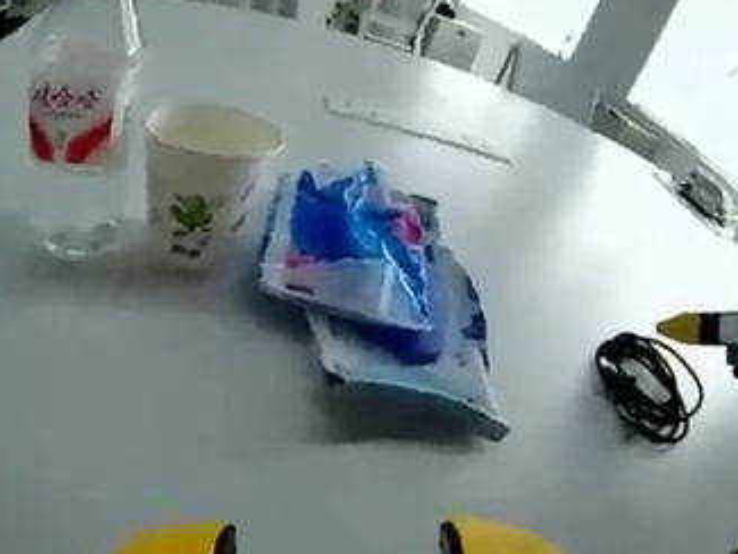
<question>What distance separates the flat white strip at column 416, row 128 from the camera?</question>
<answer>About 620 mm.</answer>
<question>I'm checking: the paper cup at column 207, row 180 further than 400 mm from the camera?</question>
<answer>No.</answer>
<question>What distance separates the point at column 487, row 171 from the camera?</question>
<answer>About 596 mm.</answer>
